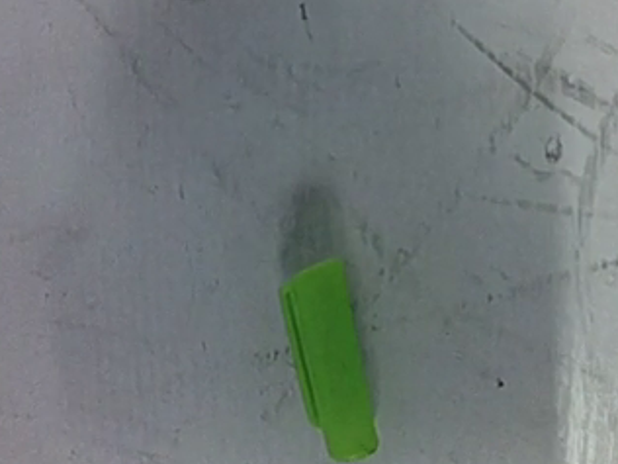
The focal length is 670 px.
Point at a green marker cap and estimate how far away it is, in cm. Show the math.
Location: (329, 357)
Edge pixels: (308, 267), (350, 460)
Apparent size = √((350 − 308)² + (460 − 267)²) = 198 px
True size ≈ 4.3 cm
Depth = focal length × true size ÷ apparent size = 670 × 4.3 ÷ 198 = 14.6 cm
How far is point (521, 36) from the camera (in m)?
0.15
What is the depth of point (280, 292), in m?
0.14
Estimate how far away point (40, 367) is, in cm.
14.5
